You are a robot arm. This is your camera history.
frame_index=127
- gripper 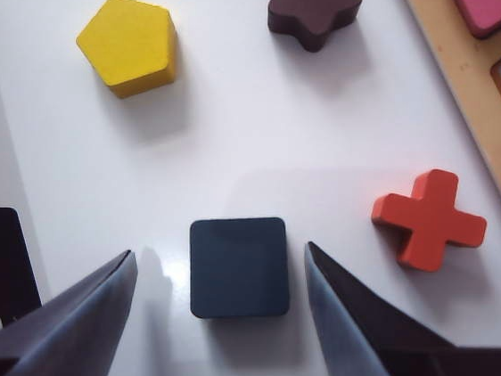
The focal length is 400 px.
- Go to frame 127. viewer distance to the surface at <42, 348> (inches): 2.7
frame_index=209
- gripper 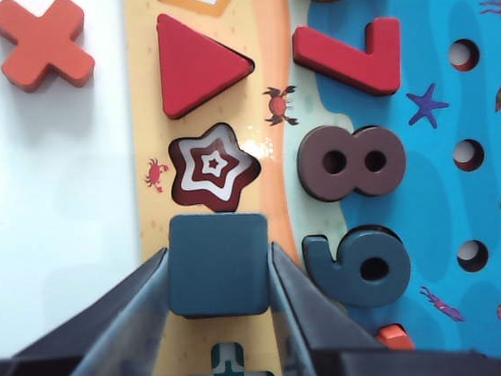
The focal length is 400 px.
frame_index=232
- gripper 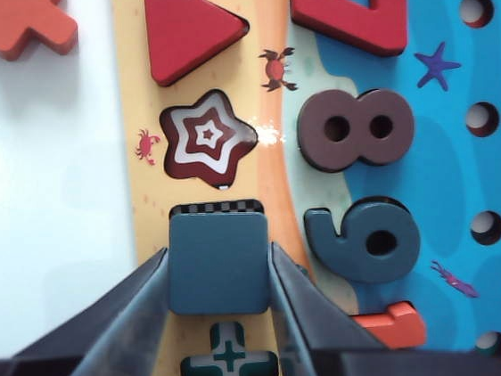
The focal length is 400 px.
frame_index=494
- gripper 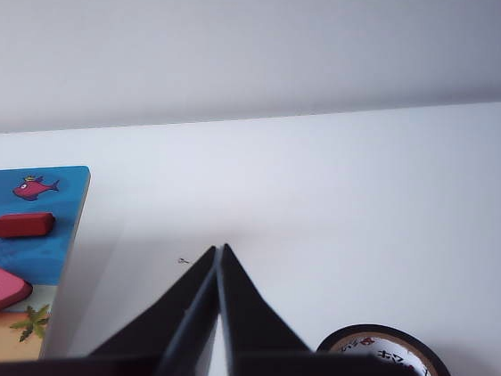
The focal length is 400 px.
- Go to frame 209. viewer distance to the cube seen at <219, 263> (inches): 4.5
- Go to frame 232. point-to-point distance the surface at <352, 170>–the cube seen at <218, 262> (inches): 2.4
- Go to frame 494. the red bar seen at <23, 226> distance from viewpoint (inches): 9.8
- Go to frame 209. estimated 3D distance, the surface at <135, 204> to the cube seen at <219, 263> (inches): 2.1
